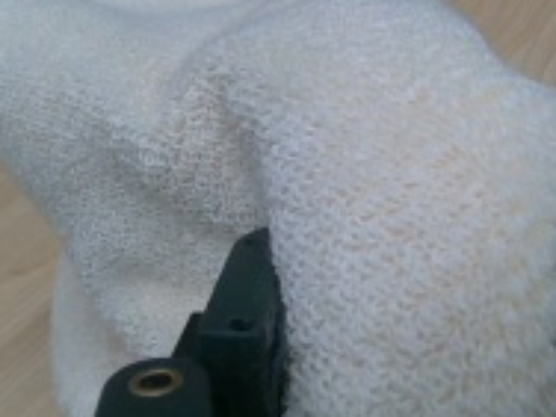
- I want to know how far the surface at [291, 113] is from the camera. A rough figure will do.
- around 10 cm
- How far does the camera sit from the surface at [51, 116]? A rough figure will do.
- around 13 cm
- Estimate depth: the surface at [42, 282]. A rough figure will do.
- around 28 cm
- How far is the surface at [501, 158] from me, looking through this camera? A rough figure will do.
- around 9 cm
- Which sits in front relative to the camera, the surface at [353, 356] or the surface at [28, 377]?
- the surface at [353, 356]
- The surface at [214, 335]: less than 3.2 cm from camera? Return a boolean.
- false
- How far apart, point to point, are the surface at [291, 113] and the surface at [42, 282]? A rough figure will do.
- around 22 cm
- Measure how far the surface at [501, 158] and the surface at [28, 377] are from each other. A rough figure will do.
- around 23 cm
